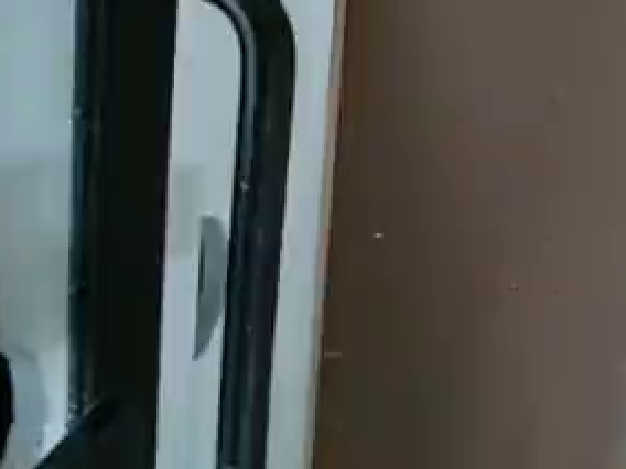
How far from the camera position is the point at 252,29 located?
14.7 cm

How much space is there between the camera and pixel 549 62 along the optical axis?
285 mm

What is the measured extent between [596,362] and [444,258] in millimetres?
67

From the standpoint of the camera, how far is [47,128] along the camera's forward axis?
15.1 centimetres

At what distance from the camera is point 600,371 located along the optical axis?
0.308m

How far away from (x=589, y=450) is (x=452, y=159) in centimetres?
12.1

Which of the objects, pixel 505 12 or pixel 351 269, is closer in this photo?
pixel 505 12

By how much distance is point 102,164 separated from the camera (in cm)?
16.0

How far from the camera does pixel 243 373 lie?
0.171 m

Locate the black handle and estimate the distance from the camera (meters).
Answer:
[261,256], 0.162 meters

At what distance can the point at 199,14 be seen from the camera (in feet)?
0.606

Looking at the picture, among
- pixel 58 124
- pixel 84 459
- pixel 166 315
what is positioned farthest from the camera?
pixel 166 315

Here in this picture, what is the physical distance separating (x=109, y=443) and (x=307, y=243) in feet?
0.574

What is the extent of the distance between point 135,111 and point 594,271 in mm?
194

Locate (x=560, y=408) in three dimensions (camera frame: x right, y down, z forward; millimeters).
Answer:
(93, 65, 318)

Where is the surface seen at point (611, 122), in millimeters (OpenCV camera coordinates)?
(103, -38, 283)

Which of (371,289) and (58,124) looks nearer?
(58,124)

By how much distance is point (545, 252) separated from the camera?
304 mm
